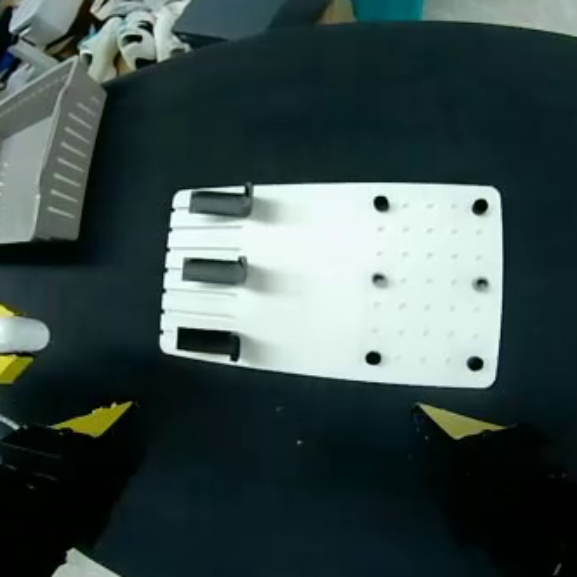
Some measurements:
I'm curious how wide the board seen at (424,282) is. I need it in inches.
about 6.3 in
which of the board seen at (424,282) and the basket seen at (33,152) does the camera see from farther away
the basket
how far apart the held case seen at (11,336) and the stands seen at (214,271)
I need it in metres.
about 0.167 m
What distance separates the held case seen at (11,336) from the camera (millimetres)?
about 191 mm
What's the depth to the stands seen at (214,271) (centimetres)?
about 29.7 cm
